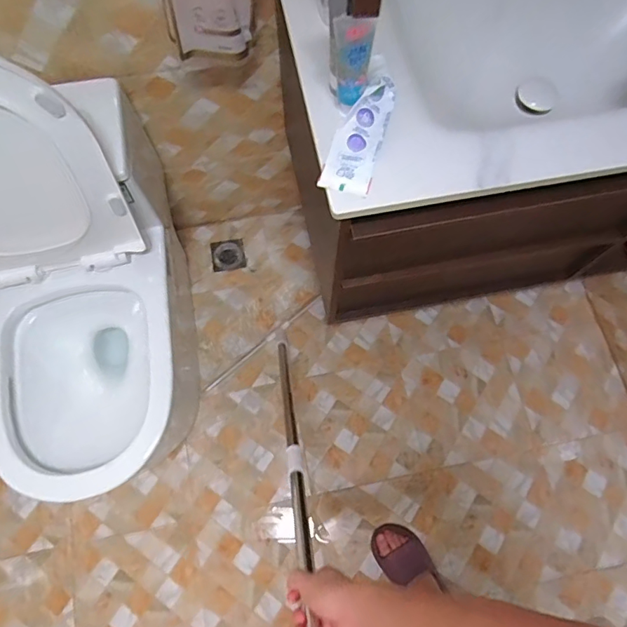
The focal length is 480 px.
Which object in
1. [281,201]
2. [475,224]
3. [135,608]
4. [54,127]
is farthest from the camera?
[281,201]

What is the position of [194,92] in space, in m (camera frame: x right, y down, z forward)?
(-0.242, -0.450, 0.981)

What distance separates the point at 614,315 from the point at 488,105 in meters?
0.806

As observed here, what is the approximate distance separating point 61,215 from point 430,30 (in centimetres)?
69.0

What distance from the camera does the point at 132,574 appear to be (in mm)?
1166

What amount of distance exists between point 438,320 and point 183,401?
2.410ft

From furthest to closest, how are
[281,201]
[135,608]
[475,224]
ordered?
[281,201], [135,608], [475,224]

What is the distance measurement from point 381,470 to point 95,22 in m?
1.116

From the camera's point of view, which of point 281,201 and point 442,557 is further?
point 281,201

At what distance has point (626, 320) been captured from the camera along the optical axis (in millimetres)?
1264

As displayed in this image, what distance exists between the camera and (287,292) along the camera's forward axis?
4.531 feet

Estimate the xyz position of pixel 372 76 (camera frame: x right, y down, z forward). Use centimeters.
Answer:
(6.9, -27.9, 56.8)

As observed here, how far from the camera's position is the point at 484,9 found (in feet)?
2.485

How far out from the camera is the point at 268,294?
139.2 centimetres

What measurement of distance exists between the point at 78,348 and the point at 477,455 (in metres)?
0.997

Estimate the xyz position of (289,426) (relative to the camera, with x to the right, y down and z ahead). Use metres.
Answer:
(-0.044, 0.204, 0.871)

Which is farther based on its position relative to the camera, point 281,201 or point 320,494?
point 281,201

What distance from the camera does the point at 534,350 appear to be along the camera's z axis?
1.320 meters

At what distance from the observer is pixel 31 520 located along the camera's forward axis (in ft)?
3.957

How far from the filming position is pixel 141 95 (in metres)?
0.956

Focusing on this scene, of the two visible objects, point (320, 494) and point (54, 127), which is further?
point (320, 494)

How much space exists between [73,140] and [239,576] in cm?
100.7

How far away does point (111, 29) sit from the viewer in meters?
0.818
